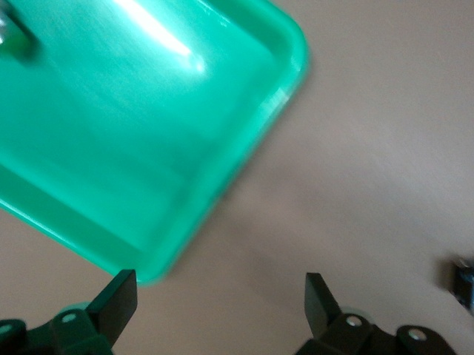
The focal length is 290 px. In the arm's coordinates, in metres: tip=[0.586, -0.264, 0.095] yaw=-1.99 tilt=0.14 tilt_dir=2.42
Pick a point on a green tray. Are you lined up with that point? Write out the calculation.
Green tray: at (111, 147)
Where the gripper would land: (232, 223)
Gap right in the picture ≈ -0.103 m
Gap up in the picture ≈ 0.071 m
Picture right, in the arm's axes = (cos(yaw), sin(yaw)) = (cos(-1.99), sin(-1.99)) = (-0.407, -0.913)
Picture up, in the arm's axes = (-sin(yaw), cos(yaw)) = (0.913, -0.407)
Move = gap right × picture right + gap up × picture up = -0.103 × (-0.407, -0.913) + 0.071 × (0.913, -0.407) = (0.107, 0.065) m
Target = tip + move = (0.586, -0.264) + (0.107, 0.065) = (0.693, -0.199) m
Distance to move = √(0.107² + 0.065²) = 0.125 m
Lined up (within 0.02 m)? 0.125 ≥ 0.02, so no
